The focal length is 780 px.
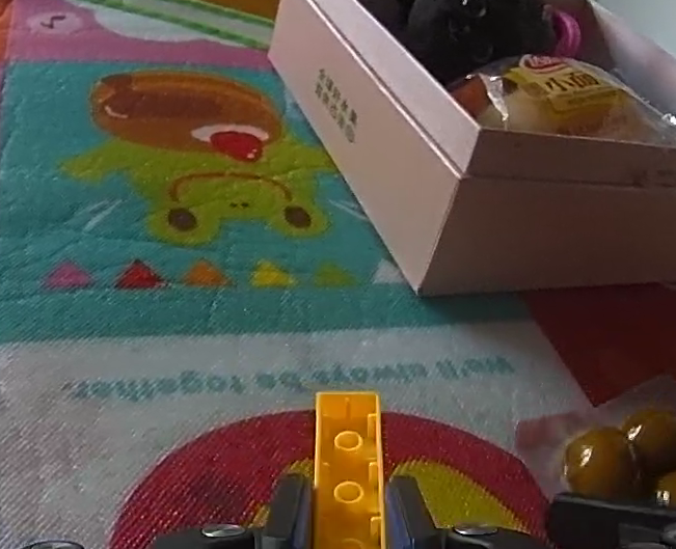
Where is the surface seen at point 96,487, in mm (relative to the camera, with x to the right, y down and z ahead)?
(-60, 53, 182)

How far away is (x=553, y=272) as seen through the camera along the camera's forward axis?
0.293m

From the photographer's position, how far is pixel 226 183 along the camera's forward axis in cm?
30.5

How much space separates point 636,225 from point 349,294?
0.120m

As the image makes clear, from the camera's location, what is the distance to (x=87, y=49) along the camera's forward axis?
37.5cm

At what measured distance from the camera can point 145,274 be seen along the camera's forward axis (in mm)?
250

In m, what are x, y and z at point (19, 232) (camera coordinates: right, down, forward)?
(-0.109, -0.015, 0.252)

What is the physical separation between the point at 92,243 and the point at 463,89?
170mm

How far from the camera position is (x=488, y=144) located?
24.4cm

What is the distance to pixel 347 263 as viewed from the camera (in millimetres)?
283

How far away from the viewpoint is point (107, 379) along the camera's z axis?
0.211 metres

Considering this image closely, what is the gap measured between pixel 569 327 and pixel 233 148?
15.7 cm

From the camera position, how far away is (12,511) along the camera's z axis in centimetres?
17.0

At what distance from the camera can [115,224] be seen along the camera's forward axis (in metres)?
0.267

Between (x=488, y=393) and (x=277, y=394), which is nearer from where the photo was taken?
(x=277, y=394)

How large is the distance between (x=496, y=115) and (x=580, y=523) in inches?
7.08

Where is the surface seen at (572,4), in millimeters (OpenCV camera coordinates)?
(144, -168, 445)

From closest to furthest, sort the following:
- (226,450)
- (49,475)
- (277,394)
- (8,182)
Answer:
(49,475) < (226,450) < (277,394) < (8,182)

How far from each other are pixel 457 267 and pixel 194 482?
0.126 meters

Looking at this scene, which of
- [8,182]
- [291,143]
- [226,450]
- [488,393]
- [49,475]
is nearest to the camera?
[49,475]

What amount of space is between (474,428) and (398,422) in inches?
0.96

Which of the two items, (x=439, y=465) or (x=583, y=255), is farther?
(x=583, y=255)

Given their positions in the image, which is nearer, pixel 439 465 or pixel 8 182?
pixel 439 465
